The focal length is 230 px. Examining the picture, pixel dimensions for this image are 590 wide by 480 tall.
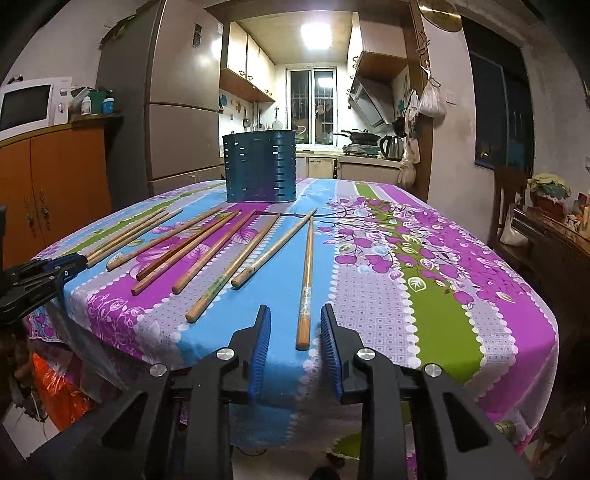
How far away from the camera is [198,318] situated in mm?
132

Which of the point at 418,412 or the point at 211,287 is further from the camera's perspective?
the point at 211,287

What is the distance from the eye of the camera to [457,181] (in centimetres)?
115.3

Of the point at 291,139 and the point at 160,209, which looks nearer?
the point at 291,139

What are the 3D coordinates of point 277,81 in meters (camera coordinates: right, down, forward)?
(-0.249, -2.643, 2.813)

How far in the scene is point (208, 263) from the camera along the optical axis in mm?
205

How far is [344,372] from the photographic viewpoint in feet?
0.235

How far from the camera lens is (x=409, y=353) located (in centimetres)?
10.2

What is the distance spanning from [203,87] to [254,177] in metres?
1.012

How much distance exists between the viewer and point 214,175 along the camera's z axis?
123.2 centimetres

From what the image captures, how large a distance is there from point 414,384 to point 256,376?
0.189ft

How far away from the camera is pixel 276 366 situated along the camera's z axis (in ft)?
0.343

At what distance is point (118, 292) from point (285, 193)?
341mm

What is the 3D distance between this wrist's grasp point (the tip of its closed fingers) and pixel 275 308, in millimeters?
21

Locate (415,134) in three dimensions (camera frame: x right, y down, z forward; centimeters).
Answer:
(79.1, -76.1, 117.6)

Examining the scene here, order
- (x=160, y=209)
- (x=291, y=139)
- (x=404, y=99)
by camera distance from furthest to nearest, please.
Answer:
(x=404, y=99) → (x=160, y=209) → (x=291, y=139)

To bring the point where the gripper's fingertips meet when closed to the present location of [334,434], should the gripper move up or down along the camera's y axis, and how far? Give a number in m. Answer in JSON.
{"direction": "down", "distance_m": 0.079}

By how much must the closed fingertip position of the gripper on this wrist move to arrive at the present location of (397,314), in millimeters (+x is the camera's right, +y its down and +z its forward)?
(67, 4, 4)

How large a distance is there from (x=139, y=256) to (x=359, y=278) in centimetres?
23.6

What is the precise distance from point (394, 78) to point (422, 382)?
2.426 m

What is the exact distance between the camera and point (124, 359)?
0.135 meters

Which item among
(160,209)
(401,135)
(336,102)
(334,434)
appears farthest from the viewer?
(336,102)

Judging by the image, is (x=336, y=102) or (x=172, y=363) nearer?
(x=172, y=363)

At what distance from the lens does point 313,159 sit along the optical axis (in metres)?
2.864

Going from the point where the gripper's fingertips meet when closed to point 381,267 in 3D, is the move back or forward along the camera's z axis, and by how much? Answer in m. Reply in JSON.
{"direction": "forward", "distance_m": 0.061}

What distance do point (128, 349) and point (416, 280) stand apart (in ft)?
0.780

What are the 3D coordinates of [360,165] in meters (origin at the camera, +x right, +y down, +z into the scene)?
(0.477, -0.616, 1.498)
